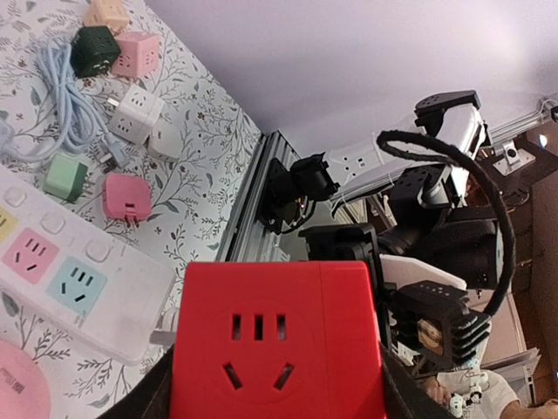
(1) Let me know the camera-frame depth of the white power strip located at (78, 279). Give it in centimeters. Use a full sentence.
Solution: The white power strip located at (78, 279) sits 17 centimeters from the camera.
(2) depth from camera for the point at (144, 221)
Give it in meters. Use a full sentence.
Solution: From the viewpoint of this photo, the point at (144, 221) is 0.37 meters away.
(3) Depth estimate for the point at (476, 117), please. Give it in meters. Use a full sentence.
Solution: The distance between the lens and the point at (476, 117) is 0.36 meters.
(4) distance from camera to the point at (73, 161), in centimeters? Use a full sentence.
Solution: In this image, the depth of the point at (73, 161) is roughly 28 centimeters.
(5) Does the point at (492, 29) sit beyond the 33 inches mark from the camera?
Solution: No
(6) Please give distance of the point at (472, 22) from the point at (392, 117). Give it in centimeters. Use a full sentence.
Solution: The real-world distance between the point at (472, 22) and the point at (392, 117) is approximately 32 centimeters.
